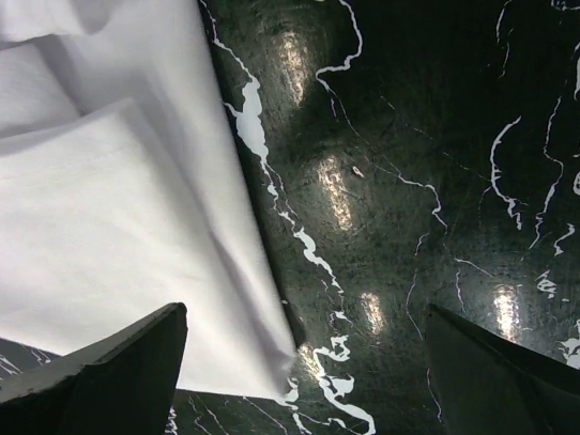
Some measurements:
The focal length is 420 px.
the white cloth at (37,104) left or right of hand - Left.
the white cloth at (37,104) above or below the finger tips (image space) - Above.
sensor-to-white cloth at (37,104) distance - 15.5 cm.
